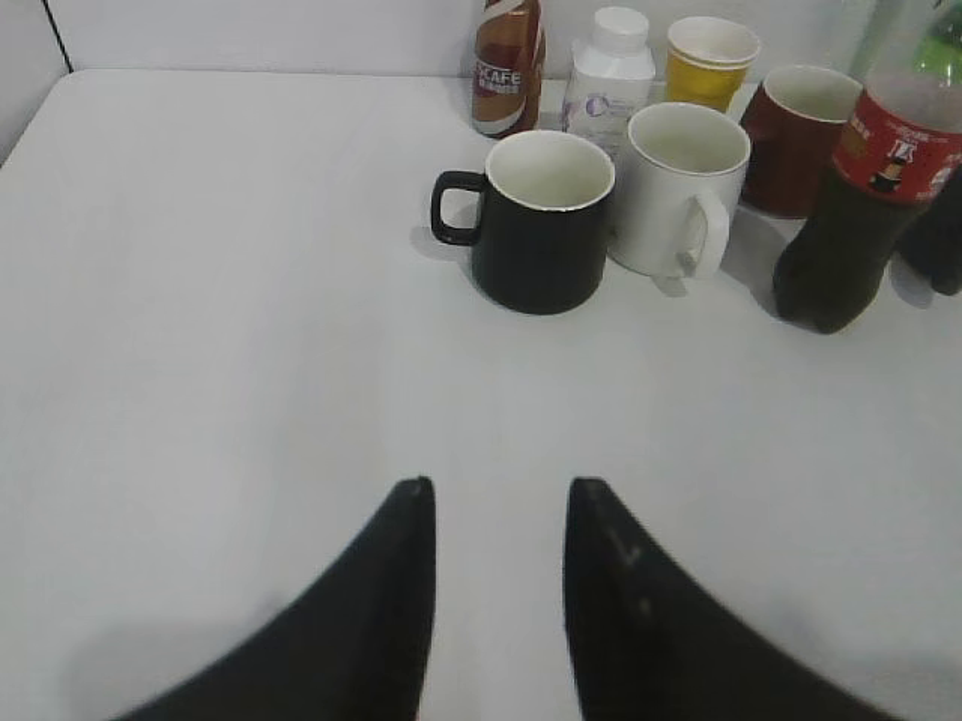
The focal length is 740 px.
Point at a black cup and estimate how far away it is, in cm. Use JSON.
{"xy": [537, 218], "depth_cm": 41.9}
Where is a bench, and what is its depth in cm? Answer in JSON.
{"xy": [226, 301], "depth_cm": 47.4}
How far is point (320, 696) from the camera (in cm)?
6.3
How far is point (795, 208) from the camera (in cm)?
55.8
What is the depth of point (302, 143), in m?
0.59
